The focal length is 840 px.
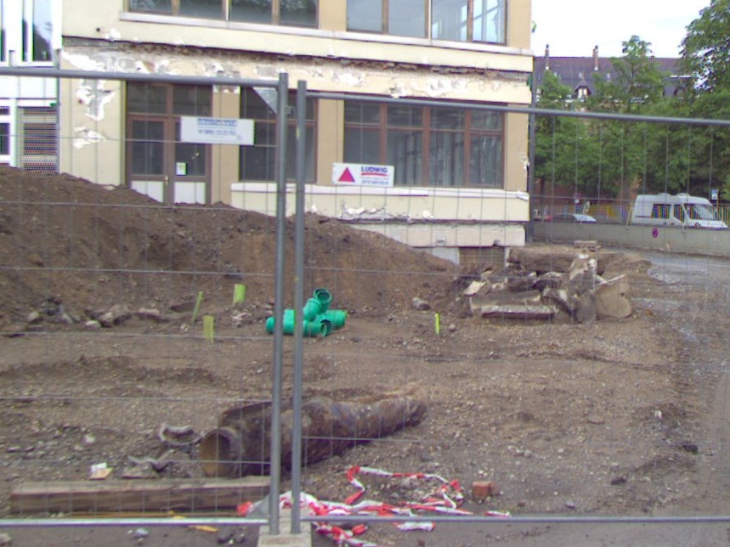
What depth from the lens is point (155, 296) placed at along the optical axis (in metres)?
12.2

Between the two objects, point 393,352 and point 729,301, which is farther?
point 729,301

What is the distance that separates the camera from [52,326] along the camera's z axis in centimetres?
974

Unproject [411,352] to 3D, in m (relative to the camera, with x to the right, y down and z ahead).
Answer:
(0.50, 0.79, 8.79)

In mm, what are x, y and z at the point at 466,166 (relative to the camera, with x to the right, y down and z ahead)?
(3080, -3129, 25168)

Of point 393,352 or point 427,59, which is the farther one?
point 427,59

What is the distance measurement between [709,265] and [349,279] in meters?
15.7

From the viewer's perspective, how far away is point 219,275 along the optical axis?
12730 millimetres

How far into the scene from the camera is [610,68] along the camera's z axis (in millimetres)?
42579

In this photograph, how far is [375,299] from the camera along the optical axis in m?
13.0

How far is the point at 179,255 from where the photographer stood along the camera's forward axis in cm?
1305

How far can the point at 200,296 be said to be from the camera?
10.5 m

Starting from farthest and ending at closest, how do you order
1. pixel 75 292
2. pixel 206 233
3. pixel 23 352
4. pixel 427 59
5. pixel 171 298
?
pixel 427 59 → pixel 206 233 → pixel 171 298 → pixel 75 292 → pixel 23 352

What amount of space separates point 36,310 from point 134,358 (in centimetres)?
262

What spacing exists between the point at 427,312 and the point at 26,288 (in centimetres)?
542

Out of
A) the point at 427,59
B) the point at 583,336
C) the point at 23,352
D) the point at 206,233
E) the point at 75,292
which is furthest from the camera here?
the point at 427,59

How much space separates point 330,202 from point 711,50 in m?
17.4

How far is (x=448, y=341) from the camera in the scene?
970 cm

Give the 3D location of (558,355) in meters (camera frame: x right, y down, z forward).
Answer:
(2.00, 0.82, 8.60)

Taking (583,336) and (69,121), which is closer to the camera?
(583,336)

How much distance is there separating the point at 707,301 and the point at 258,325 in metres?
8.46

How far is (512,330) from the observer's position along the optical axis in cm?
1037

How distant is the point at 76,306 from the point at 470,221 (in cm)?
1613
